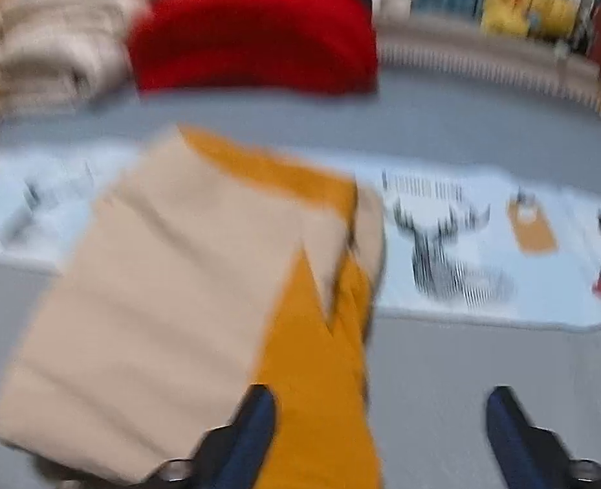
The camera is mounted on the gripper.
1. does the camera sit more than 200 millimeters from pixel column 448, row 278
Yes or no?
Yes.
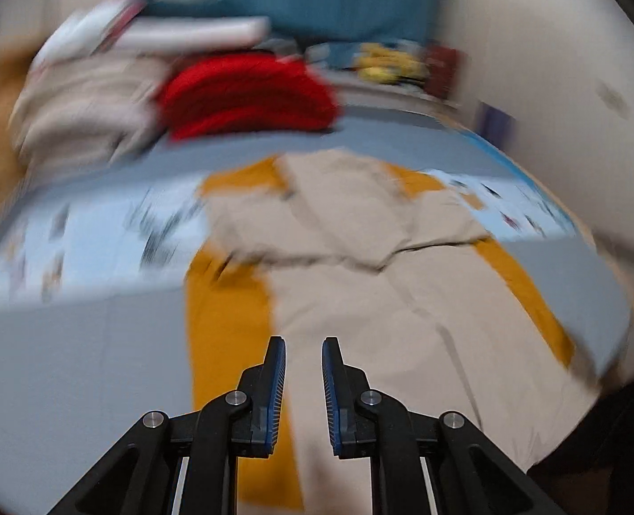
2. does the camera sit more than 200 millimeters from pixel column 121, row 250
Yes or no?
Yes.
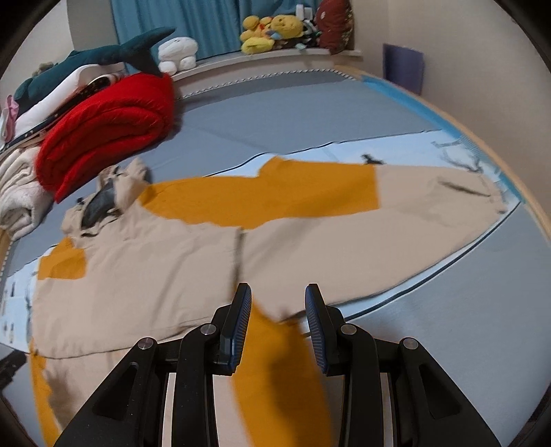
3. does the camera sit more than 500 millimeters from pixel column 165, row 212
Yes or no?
No.
